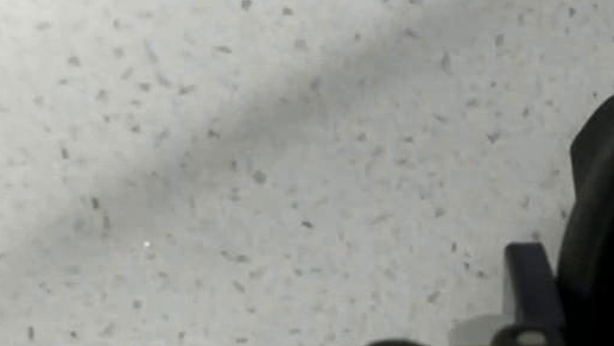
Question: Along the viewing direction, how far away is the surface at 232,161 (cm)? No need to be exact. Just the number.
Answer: 22

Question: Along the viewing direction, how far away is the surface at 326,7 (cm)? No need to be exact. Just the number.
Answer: 21

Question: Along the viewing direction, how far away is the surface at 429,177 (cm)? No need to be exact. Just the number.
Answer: 22

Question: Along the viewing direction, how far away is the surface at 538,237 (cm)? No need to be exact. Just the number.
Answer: 22

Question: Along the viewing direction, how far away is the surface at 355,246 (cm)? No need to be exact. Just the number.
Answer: 22

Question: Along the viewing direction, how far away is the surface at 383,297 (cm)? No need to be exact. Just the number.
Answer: 23

